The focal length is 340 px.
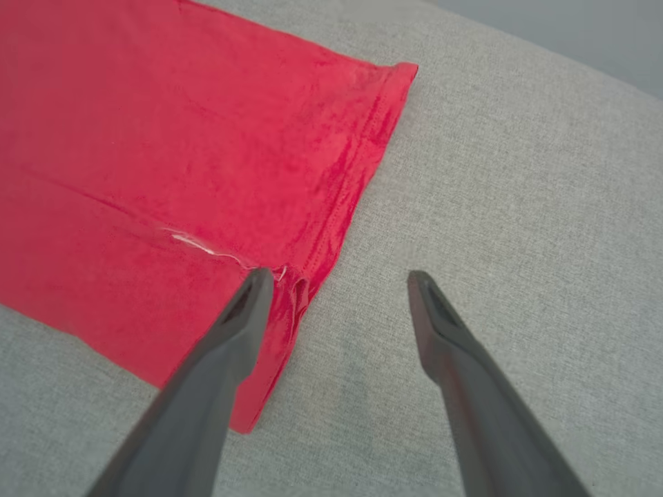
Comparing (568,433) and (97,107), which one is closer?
(568,433)

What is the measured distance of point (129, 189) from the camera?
20.7 centimetres

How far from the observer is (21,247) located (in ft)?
0.638

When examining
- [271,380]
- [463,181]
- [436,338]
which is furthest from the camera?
[463,181]

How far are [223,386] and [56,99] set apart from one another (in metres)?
0.257

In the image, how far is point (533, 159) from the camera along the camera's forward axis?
24.5cm

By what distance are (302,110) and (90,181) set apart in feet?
0.469

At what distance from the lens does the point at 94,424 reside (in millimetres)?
181

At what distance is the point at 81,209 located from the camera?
201 mm

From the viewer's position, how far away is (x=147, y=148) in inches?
8.45

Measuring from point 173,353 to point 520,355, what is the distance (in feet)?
0.661

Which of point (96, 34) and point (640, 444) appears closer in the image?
point (640, 444)

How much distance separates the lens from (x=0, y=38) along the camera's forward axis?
23.1 centimetres

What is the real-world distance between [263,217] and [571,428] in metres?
0.222

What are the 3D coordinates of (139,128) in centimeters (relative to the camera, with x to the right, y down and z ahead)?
(-12.6, -7.9, 21.8)

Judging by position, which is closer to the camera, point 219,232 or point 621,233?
point 219,232

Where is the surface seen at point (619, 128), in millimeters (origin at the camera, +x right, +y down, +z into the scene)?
(231, -96, 268)

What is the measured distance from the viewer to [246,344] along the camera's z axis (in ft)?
0.264

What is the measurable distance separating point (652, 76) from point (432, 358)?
1.840 ft

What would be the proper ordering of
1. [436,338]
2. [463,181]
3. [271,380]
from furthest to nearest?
[463,181]
[271,380]
[436,338]

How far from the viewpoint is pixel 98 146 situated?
8.38 inches

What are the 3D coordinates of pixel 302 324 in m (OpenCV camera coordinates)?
(-0.017, 0.044, 0.197)

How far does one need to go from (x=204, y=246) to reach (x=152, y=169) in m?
0.062
